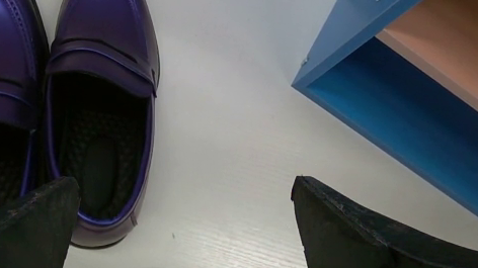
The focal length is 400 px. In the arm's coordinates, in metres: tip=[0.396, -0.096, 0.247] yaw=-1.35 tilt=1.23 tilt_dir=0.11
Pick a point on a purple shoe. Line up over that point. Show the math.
Purple shoe: pixel (103, 62)
Where the gripper would land: (129, 231)
Error right in the image ≈ -0.029 m
Error up in the image ≈ 0.126 m
Image right, in the arm's axes = (cos(yaw), sin(yaw)) = (cos(-1.35), sin(-1.35)) = (0.219, -0.976)
Image up, in the arm's axes = (-sin(yaw), cos(yaw)) = (0.976, 0.219)
Move = error right * image right + error up * image up = -0.029 * (0.219, -0.976) + 0.126 * (0.976, 0.219) = (0.117, 0.056) m
New position = tip + move = (0.396, -0.096) + (0.117, 0.056) = (0.513, -0.040) m
Length of the move = sqrt(0.117^2 + 0.056^2) = 0.130 m
Already lined up (within 0.02 m)? 0.130 >= 0.02, so no
